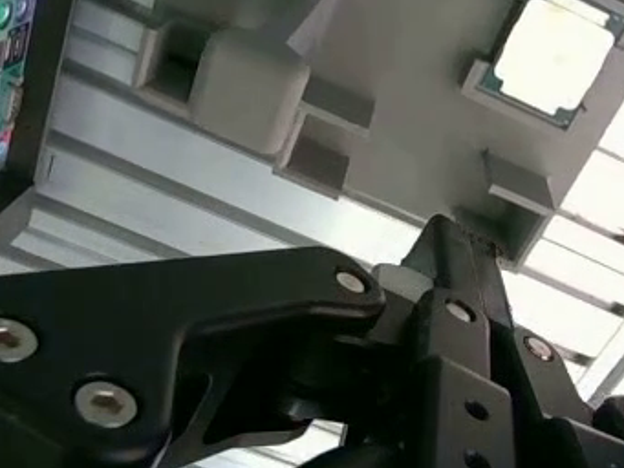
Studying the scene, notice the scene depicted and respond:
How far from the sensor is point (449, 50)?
1.106 feet

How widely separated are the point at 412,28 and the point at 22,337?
289 millimetres

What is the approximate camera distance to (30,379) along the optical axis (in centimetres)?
7.2

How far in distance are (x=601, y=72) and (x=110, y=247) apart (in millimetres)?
276

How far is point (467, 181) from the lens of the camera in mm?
365

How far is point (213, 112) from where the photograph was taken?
0.22m

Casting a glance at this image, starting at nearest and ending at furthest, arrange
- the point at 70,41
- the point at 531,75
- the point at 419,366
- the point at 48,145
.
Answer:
the point at 419,366
the point at 531,75
the point at 70,41
the point at 48,145

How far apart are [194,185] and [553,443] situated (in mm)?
321

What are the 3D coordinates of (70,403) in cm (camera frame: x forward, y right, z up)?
(7.1, -2.3, -1.6)

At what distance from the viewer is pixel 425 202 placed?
373 mm

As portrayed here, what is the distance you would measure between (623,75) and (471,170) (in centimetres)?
8.4

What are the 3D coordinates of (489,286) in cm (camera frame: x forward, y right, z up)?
(14.0, 3.5, -1.0)

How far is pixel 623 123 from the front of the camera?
13.55 inches

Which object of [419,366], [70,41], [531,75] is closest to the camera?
[419,366]

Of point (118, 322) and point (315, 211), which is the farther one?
point (315, 211)

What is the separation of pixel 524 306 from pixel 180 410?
0.33 metres

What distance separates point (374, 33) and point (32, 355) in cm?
28.9

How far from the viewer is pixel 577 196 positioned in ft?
1.20

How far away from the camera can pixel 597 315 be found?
0.40 metres

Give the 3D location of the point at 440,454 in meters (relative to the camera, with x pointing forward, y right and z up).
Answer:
(0.077, 0.014, -0.024)

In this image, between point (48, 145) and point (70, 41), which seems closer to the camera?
point (70, 41)

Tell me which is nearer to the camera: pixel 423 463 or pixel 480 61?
pixel 423 463

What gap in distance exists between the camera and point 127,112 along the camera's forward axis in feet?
1.26
